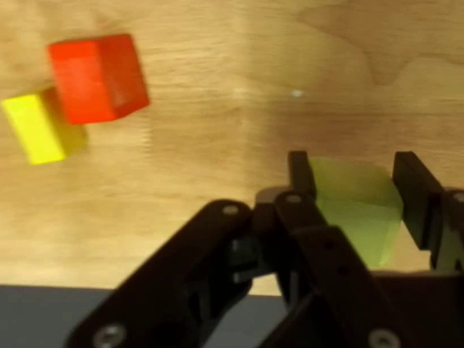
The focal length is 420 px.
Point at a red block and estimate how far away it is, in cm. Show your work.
Position in the image: (97, 70)
Endpoints: (57, 88), (141, 67)
Span in the image = √((141 - 57)² + (88 - 67)²) = 87 px
Actual span ≈ 4.3 cm
Depth = focal length · actual span / span in the image = 420 · 4.3 / 87 = 20.8 cm
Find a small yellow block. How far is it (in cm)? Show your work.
Position in the image: (49, 136)
Endpoints: (29, 91), (63, 159)
Span in the image = √((63 - 29)² + (159 - 91)²) = 76 px
Actual span ≈ 3.7 cm
Depth = focal length · actual span / span in the image = 420 · 3.7 / 76 = 20.4 cm
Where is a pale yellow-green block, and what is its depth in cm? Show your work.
Position in the image: (358, 197)
Endpoints: (322, 158), (395, 239)
Span in the image = √((395 - 322)² + (239 - 158)²) = 109 px
Actual span ≈ 4.1 cm
Depth = focal length · actual span / span in the image = 420 · 4.1 / 109 = 15.8 cm
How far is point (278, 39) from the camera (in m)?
0.226
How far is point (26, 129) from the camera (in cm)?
21.4
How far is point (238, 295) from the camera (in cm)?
11.8
